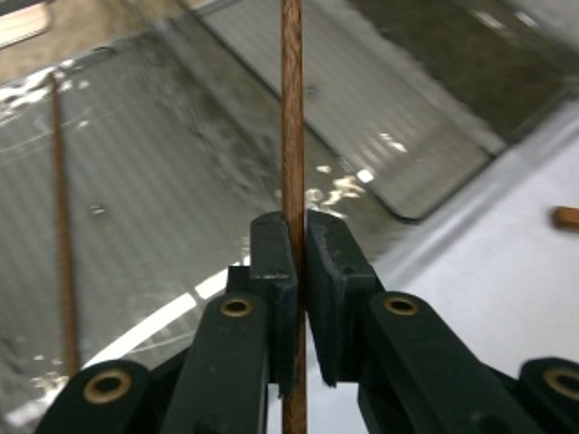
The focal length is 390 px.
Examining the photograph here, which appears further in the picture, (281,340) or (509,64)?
(509,64)

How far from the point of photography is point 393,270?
0.832ft

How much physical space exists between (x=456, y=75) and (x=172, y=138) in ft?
0.781

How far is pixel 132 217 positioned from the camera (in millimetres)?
240

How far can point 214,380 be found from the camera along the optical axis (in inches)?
2.05

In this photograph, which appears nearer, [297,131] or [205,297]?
[297,131]

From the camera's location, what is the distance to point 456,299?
0.825 feet

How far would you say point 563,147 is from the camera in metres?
0.321

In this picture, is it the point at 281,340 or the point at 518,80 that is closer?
the point at 281,340

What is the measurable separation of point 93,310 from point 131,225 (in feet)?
0.180

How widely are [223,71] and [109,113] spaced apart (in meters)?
0.093

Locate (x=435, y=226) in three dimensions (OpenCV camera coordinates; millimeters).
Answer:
(98, 7, 272)

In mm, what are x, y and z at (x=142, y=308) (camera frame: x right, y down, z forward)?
(-84, 52, 217)

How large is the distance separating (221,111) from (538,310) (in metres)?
0.250

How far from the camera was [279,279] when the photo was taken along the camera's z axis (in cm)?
7.3

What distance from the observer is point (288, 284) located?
73 millimetres

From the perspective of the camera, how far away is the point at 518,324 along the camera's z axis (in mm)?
250

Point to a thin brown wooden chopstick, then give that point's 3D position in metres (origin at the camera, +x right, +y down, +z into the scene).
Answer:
(292, 109), at (0.000, -0.026, 0.095)
